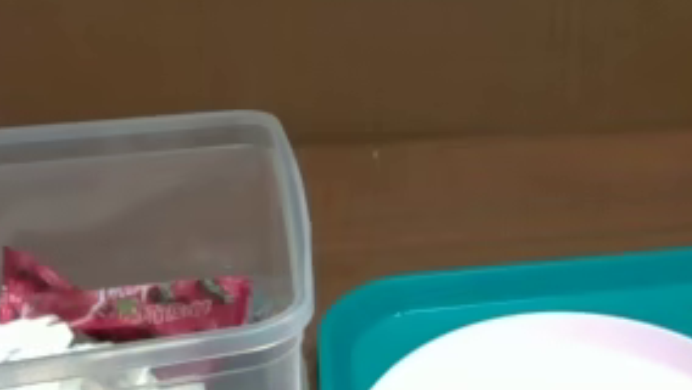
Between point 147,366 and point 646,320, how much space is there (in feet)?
0.869

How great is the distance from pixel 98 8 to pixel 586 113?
1.197ft

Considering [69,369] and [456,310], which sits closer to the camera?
[69,369]

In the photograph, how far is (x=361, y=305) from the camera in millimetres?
404

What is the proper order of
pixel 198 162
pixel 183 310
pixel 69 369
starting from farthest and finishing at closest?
1. pixel 198 162
2. pixel 183 310
3. pixel 69 369

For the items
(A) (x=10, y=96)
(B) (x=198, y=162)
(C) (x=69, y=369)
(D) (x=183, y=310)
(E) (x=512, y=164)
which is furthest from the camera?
(A) (x=10, y=96)

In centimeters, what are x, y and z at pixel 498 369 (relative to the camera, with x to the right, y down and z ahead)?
(6.9, 7.8, 34.7)

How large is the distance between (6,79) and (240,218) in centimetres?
29.2

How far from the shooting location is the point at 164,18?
0.586 m

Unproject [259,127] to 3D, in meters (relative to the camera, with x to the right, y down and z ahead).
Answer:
(-0.038, -0.030, 0.378)

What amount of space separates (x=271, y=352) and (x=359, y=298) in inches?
6.81

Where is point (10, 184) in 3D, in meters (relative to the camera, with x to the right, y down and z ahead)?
(-0.151, -0.004, 0.392)

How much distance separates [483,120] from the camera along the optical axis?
619mm

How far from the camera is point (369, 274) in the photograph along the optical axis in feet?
1.490

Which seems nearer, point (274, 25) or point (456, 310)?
point (456, 310)

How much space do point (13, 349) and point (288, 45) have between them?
0.320 meters

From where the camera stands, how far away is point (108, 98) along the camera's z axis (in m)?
0.613

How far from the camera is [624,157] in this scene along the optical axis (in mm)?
573

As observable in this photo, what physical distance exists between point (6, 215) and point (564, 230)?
30.7cm

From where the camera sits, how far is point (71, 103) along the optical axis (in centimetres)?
61.5

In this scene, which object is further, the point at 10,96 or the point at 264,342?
the point at 10,96

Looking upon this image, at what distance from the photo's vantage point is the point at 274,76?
604 millimetres

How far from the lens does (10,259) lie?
40.2 centimetres
